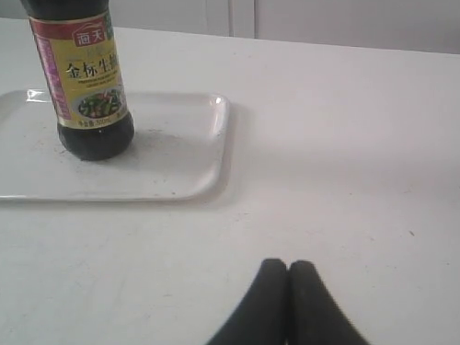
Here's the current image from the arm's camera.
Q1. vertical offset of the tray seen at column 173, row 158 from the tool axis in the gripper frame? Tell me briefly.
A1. You'd move 2.7 inches down.

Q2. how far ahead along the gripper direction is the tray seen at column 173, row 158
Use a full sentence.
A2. Only counting the approach direction, the tray is forward of the fingertip plane by 12.5 inches.

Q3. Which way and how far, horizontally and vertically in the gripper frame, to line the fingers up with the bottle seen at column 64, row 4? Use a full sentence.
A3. It's 6.5 inches left and 2.8 inches up in the gripper's frame.

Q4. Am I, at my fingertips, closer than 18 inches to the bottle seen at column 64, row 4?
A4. yes

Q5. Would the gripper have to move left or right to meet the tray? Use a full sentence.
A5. To center on the tray, the arm must translate left.

